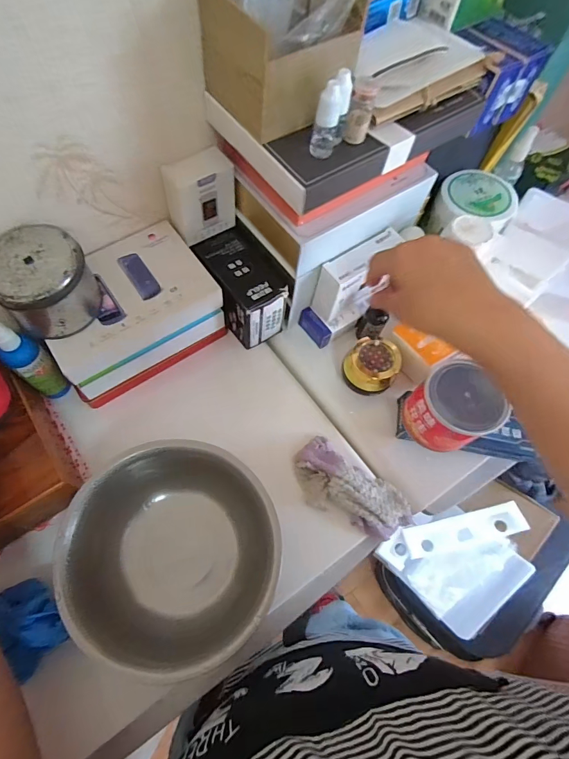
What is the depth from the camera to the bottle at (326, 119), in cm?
32.0
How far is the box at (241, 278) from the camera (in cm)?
48.7
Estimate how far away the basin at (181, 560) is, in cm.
38.4
